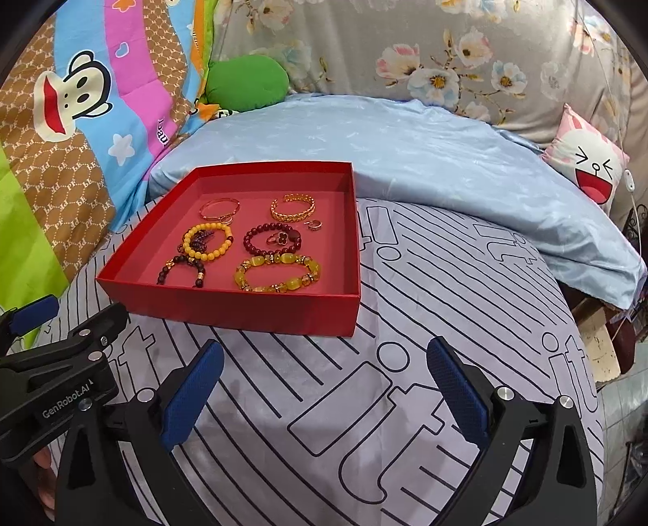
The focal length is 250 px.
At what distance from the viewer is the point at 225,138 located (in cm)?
48.1

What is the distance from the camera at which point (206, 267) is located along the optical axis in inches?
9.70

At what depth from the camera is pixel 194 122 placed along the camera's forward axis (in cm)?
58.3

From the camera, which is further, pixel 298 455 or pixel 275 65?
pixel 275 65

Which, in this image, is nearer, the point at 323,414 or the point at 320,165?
the point at 323,414

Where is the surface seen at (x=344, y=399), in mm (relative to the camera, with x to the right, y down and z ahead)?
(14, 93, 153)

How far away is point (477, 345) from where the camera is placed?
177mm

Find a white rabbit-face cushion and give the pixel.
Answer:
(589,169)

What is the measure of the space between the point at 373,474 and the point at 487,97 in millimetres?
1234

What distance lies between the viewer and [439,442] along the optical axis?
0.406 feet

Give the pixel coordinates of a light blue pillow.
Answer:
(406,153)

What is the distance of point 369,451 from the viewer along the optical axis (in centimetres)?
12.5

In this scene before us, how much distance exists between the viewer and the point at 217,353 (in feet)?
0.32

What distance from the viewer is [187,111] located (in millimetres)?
506

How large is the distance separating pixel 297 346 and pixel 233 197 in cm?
26.3

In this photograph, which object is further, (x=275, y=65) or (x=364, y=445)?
(x=275, y=65)

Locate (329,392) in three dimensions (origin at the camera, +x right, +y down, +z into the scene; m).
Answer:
(0.004, 0.088, 0.157)

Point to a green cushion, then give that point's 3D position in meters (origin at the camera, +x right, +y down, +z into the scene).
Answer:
[247, 82], at (-0.286, -0.682, 0.737)

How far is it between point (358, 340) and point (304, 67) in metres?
1.10

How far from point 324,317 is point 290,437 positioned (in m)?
0.09
